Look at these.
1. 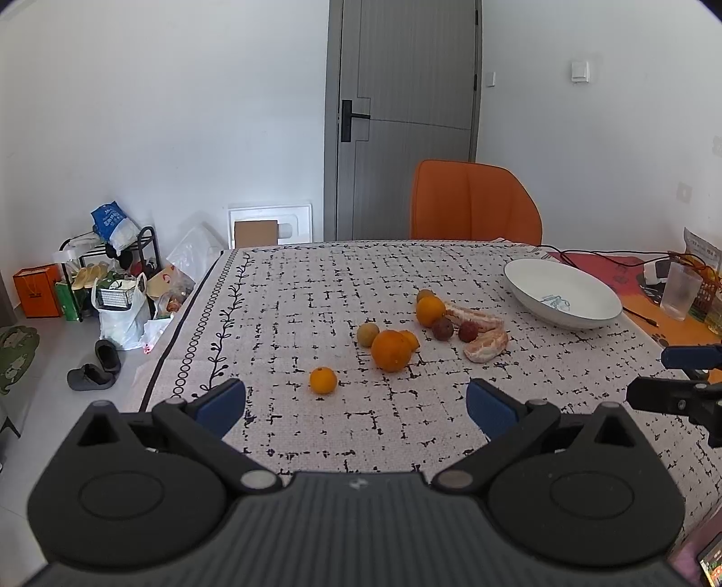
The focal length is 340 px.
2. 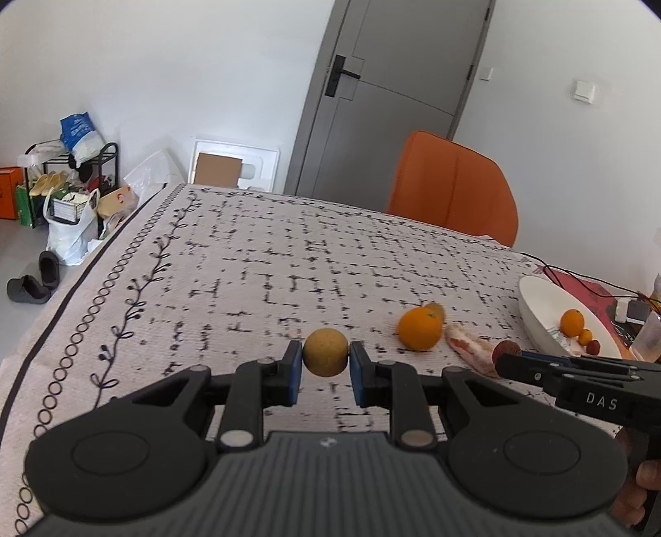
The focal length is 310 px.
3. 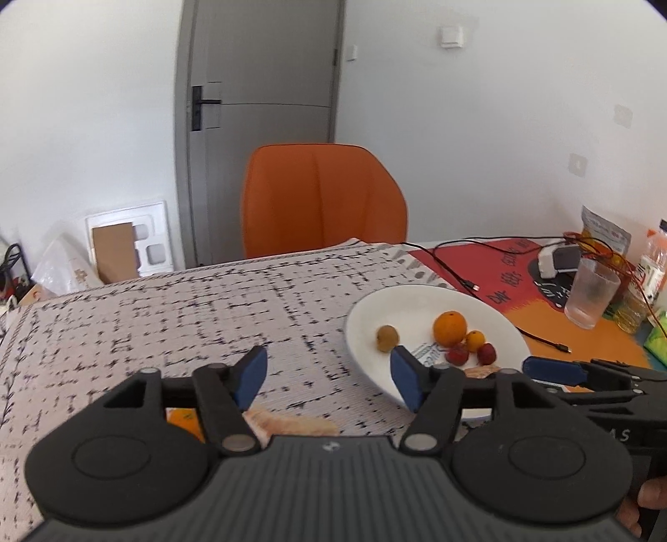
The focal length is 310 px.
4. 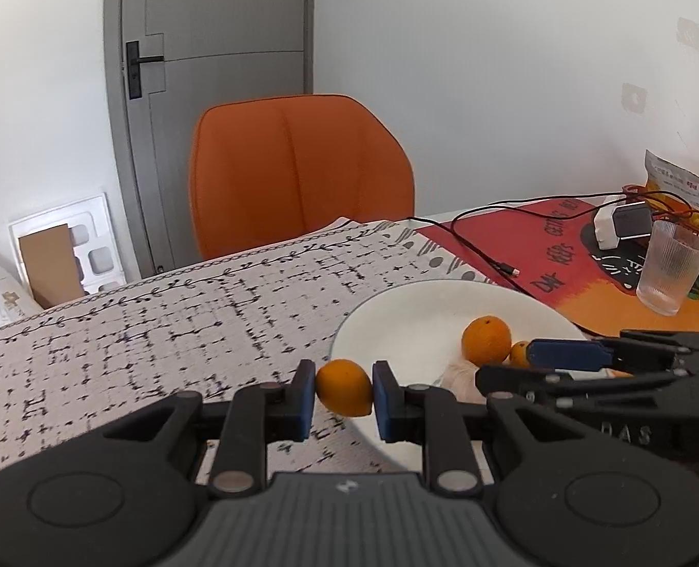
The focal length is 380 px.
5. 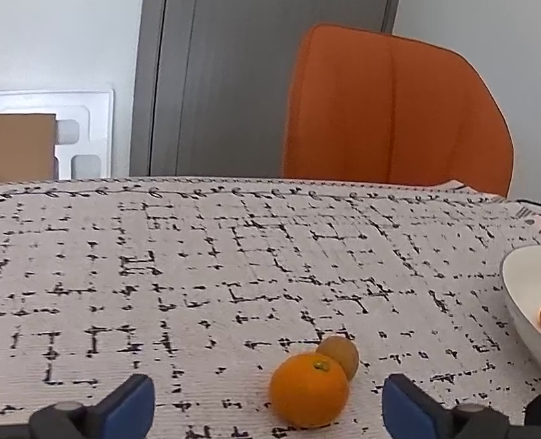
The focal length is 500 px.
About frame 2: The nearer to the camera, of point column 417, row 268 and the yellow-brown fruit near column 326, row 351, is the yellow-brown fruit near column 326, row 351.
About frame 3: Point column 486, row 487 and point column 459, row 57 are 119.6 centimeters apart.
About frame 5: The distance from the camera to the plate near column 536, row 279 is 36.9 centimeters.
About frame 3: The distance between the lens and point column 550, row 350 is 34.9 centimeters.
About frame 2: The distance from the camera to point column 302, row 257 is 33.2 centimeters.
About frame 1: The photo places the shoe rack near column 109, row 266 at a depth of 156.5 centimeters.
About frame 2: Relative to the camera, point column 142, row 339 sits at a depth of 18.4 centimeters.
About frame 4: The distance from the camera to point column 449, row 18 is 85.3 centimeters.
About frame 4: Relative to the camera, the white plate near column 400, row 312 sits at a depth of 31.4 centimeters.
